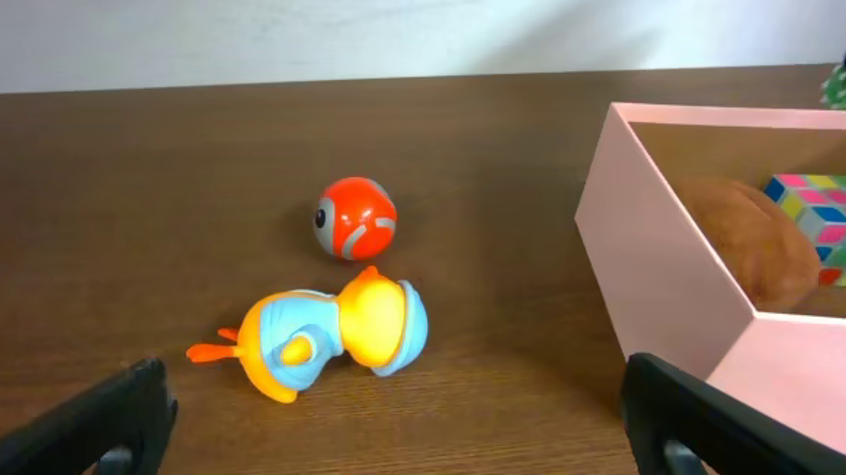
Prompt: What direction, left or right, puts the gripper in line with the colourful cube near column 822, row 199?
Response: Right

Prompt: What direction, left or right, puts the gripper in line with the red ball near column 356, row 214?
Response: Left

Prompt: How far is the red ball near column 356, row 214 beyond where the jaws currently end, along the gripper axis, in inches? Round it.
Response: About 8 inches

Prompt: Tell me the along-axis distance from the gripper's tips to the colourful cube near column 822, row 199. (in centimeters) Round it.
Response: About 21 centimeters

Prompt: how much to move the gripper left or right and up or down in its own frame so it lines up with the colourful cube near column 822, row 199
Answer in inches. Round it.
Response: 11 inches to the right and 2 inches down

